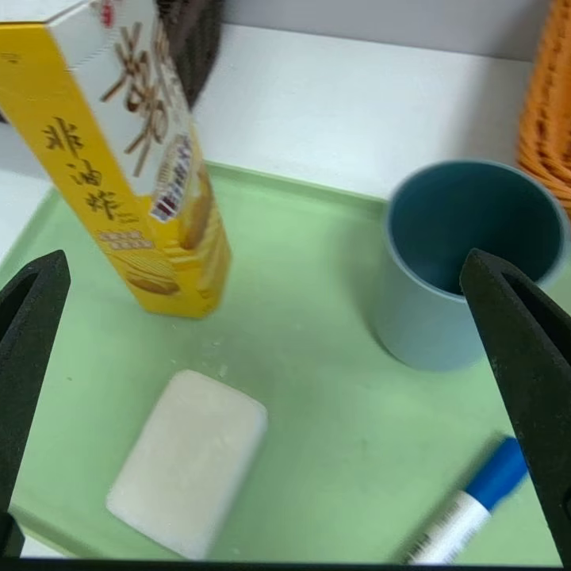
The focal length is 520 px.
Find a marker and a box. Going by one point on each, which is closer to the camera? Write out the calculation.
Marker: pixel (502, 474), depth ≈ 24.8 cm
Box: pixel (68, 60), depth ≈ 15.8 cm
Compare the depths: 15.8 < 24.8
Closer to the camera: box
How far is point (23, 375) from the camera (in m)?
0.093
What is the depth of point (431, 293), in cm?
20.2
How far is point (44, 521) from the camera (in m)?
0.292
